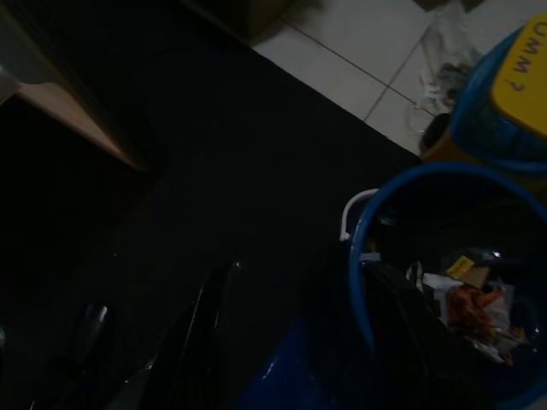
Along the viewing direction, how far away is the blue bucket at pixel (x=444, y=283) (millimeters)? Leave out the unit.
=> 427
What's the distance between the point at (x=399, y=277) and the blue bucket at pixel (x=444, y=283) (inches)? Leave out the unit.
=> 15.3
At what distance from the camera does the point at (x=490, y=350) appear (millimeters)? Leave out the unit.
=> 390
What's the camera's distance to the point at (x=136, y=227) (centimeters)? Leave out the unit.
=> 63.8
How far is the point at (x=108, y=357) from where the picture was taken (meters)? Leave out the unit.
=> 0.571
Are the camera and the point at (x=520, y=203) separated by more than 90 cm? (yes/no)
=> no
